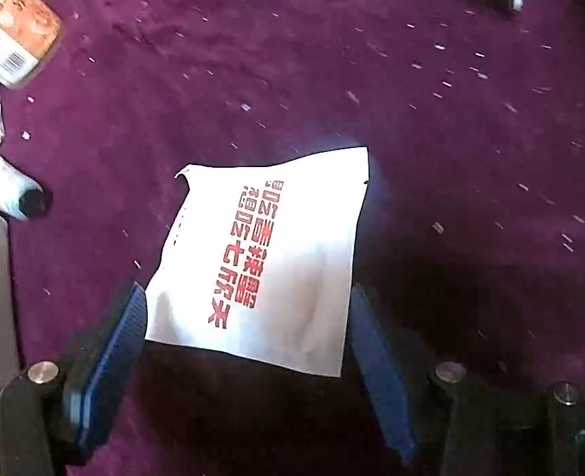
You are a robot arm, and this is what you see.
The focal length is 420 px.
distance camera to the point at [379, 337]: 3.8 inches
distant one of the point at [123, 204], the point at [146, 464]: the point at [123, 204]
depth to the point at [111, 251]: 6.8 inches
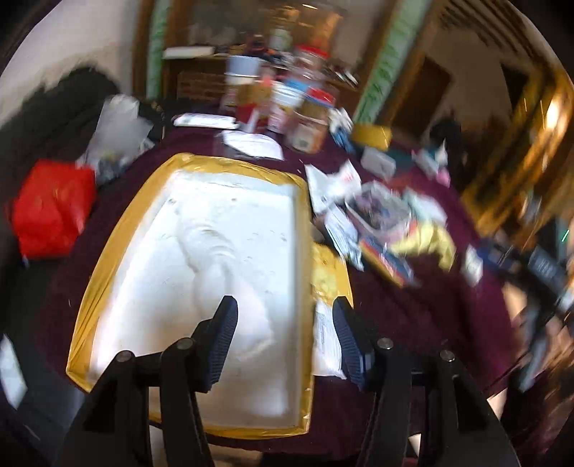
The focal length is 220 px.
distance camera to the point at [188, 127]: 15.1 inches
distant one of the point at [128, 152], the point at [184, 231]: the point at [128, 152]
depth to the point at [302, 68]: 16.2 inches
